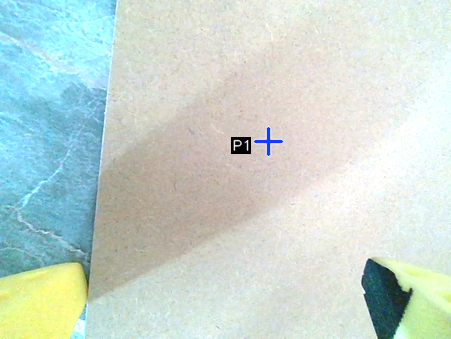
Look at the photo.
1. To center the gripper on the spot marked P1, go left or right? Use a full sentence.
The lateral correction needed for the spot marked P1 is to the right.
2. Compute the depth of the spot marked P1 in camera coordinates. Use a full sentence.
From the viewpoint of this photo, the spot marked P1 is 4.3 in away.
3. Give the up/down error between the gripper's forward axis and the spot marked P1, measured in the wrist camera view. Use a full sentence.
In the wrist camera image, the vertical offset of the spot marked P1 from the gripper's pointing line is 1.4 in up.
